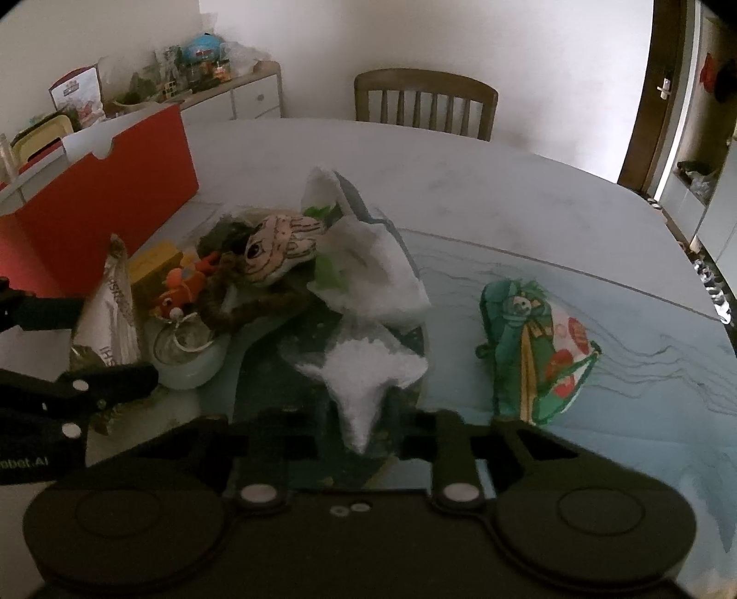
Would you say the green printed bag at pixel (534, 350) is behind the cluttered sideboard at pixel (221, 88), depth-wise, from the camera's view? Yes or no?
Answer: no
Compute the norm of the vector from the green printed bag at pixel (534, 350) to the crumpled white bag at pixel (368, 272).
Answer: 92 millimetres
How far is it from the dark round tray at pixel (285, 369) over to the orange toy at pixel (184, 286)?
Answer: 81 millimetres
